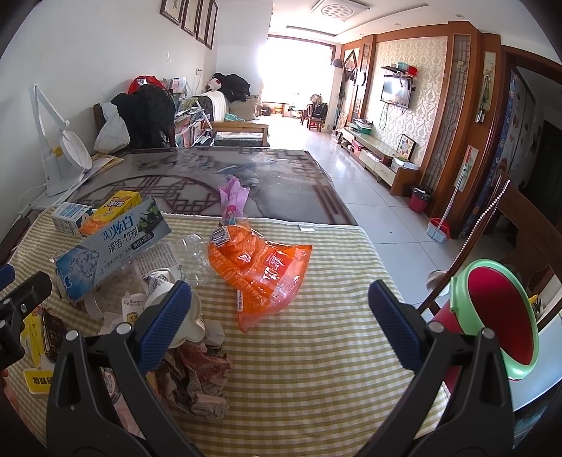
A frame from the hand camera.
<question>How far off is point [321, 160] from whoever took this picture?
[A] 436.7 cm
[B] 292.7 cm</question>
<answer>B</answer>
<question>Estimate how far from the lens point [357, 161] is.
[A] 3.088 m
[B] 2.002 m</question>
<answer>A</answer>
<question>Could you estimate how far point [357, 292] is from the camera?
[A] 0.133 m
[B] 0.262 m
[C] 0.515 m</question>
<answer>B</answer>
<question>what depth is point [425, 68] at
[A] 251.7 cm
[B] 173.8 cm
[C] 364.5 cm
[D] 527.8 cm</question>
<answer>B</answer>
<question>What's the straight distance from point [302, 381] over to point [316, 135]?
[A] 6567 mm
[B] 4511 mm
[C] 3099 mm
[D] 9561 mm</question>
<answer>B</answer>
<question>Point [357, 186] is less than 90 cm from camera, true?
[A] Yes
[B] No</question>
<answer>B</answer>
